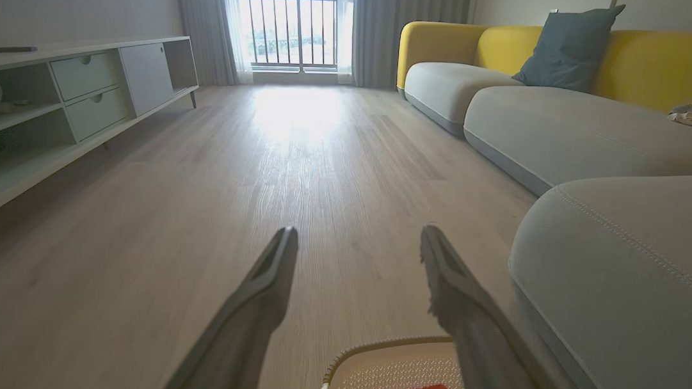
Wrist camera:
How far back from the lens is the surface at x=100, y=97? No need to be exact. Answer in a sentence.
The surface at x=100, y=97 sits 1.24 m from the camera.
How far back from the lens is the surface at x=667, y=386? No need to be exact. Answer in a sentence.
The surface at x=667, y=386 sits 0.34 m from the camera.
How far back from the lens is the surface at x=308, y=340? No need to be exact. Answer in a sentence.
The surface at x=308, y=340 sits 0.66 m from the camera.
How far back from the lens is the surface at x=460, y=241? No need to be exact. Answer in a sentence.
The surface at x=460, y=241 sits 0.96 m from the camera.
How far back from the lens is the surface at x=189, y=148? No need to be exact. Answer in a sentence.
The surface at x=189, y=148 sits 1.63 m from the camera.
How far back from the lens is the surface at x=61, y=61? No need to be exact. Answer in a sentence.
The surface at x=61, y=61 sits 1.04 m from the camera.
